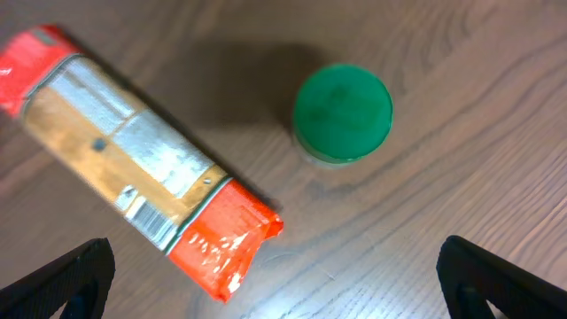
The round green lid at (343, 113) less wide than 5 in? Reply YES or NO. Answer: YES
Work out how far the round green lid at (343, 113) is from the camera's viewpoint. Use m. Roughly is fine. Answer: 0.19 m
